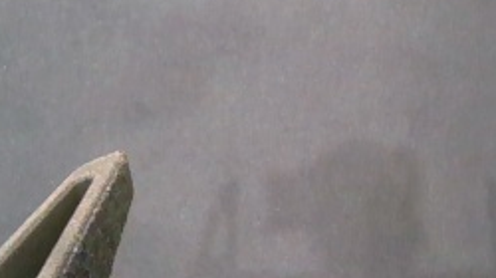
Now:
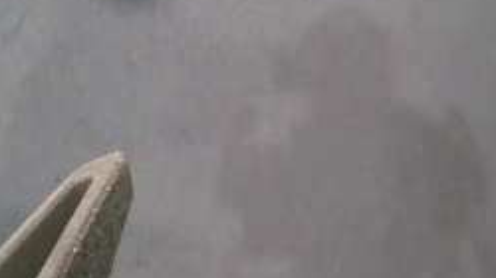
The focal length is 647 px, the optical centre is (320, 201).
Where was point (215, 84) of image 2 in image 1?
[176, 52]
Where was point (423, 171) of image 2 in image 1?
[437, 116]
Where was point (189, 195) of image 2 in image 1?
[153, 177]
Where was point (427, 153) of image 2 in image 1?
[439, 96]
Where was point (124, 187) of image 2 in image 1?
on the gripper
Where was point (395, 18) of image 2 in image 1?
out of view
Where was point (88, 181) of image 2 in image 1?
on the gripper
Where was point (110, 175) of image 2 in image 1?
on the gripper
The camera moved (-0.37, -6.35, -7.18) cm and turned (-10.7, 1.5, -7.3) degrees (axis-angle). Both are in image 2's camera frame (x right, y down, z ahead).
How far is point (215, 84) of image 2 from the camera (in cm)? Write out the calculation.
Same point in image 1: (176, 52)
Lens distortion: small
Corrected for the turn = (176, 52) rotated by (10.7, -1.5, 7.3) degrees = (178, -104)
Shift in y = -104 − 84 = -188 px
Pixels from centre = -104 − 201 = -305 px
Depth = (focal length × move down − pixels from centre × move ahead) ÷ shift = (647 × (-6.35) − (-305) × (-7.18)) ÷ (-188) = (-4108.45 − 2189.9) ÷ (-188) = -6298.35 ÷ (-188) = 33.5 cm
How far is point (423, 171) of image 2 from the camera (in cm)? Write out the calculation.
Same point in image 1: (437, 116)
Lens distortion: small
Corrected for the turn = (437, 116) rotated by (10.7, -1.5, 7.3) degrees = (442, 5)
Shift in y = 5 − 171 = -166 px
Pixels from centre = 5 − 201 = -196 px
Depth = (focal length × move down − pixels from centre × move ahead) ÷ shift = (647 × (-6.35) − (-196) × (-7.18)) ÷ (-166) = (-4108.45 − 1407.28) ÷ (-166) = -5515.73 ÷ (-166) = 33.2 cm
